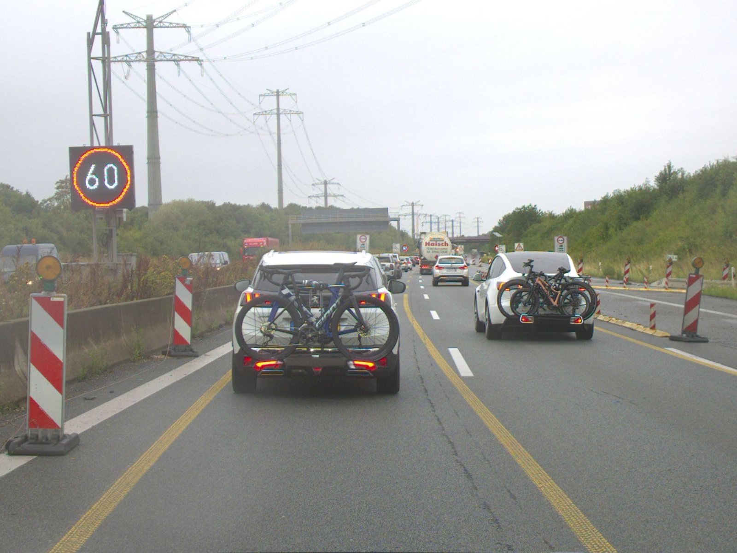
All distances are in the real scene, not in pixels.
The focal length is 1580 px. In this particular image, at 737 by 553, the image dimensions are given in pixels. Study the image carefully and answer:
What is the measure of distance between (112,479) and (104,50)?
59.9 ft

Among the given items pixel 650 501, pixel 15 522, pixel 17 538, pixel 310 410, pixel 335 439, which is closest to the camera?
pixel 17 538

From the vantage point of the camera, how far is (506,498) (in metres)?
9.90

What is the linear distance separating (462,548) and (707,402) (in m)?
8.74

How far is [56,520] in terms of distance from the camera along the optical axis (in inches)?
354

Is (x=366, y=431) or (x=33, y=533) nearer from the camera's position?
(x=33, y=533)

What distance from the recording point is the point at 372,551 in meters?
8.07

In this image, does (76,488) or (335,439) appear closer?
(76,488)

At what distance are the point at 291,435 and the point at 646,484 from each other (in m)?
3.69

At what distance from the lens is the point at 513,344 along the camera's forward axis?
88.5ft

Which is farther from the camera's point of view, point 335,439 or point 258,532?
point 335,439

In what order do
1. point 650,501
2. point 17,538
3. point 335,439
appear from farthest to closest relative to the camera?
point 335,439
point 650,501
point 17,538

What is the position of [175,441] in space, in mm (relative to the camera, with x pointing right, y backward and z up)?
(-1574, -12872, -1334)

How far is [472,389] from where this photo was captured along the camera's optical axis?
713 inches

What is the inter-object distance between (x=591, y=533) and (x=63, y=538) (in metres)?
2.88

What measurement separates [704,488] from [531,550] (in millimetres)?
2753

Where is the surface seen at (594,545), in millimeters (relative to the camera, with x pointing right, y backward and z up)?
(1198, -8373, -1414)

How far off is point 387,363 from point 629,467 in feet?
15.2

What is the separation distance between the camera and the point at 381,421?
14.5 metres

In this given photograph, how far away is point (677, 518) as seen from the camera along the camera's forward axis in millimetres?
9242

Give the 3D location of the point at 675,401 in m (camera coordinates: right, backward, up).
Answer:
(3.26, -16.81, -1.31)

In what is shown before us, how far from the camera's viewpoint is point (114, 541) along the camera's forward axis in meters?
8.44

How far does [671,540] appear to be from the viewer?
8575mm
